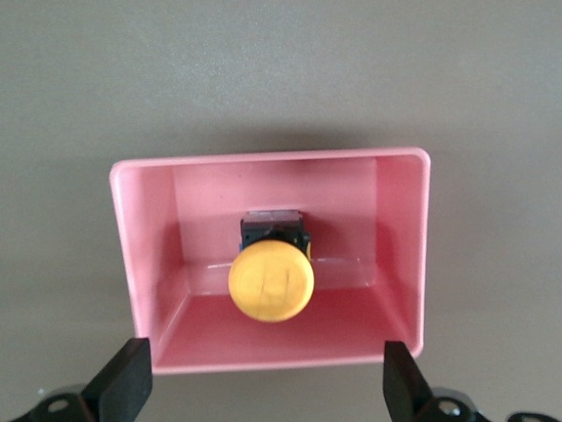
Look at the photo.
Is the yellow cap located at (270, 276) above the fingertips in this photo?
yes
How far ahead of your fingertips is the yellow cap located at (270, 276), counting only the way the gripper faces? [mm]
19mm
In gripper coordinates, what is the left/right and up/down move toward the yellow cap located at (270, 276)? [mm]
1mm left, 26mm up
